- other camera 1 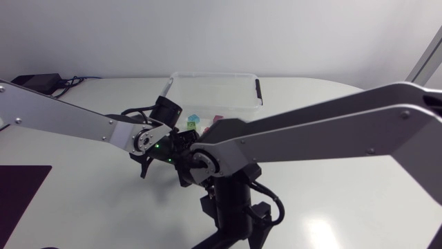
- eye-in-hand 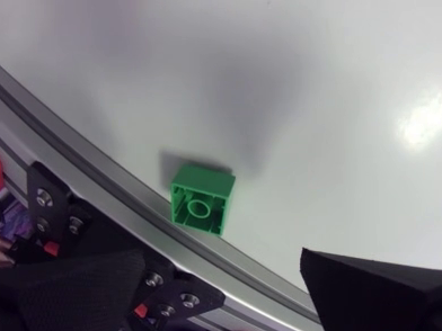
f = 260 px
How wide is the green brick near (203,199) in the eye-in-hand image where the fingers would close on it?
3.3 centimetres
